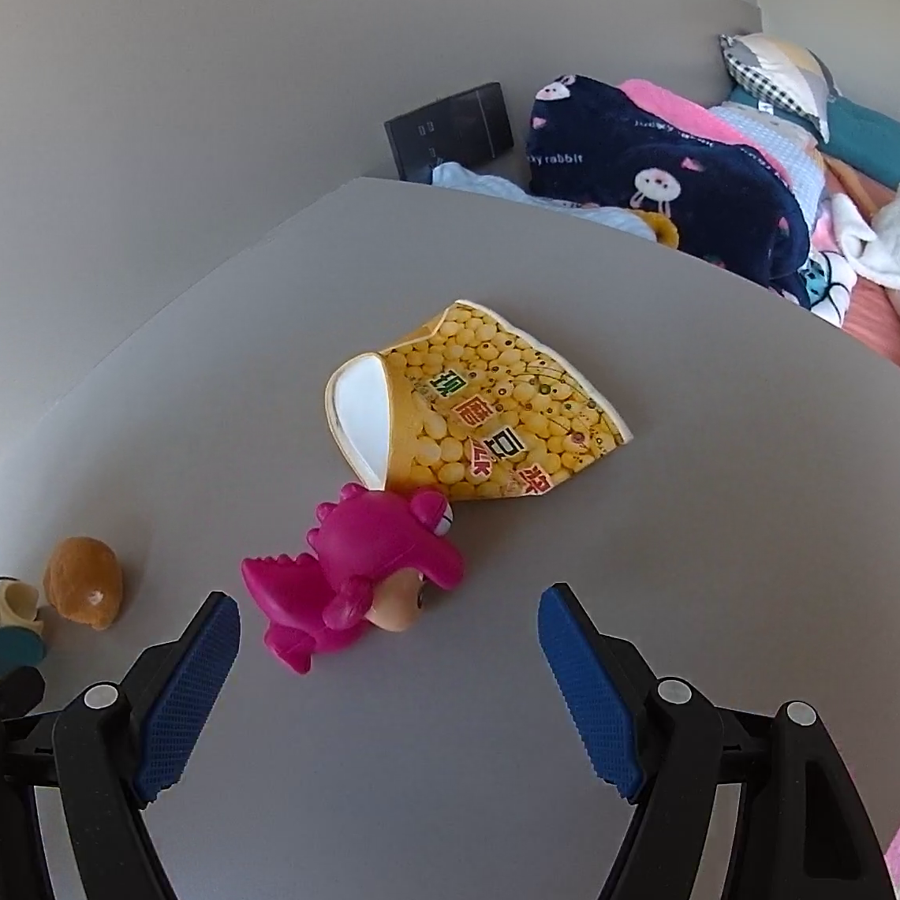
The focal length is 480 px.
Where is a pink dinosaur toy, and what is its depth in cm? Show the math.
Location: (378, 544)
Opposite edges: (259, 607), (449, 525)
Size in the image = √((449 − 259)² + (607 − 525)²) = 207 px
Real size ≈ 5.9 cm
Distance = focal length × real size ÷ size in the image = 480 × 5.9 ÷ 207 = 13.7 cm
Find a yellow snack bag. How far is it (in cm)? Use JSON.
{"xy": [404, 408], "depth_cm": 14.0}
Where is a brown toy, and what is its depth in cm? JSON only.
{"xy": [84, 573], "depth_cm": 16.0}
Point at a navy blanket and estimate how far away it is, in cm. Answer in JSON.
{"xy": [592, 149], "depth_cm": 35.7}
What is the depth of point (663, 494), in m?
0.15
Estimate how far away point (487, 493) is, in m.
0.15
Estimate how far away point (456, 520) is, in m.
0.16
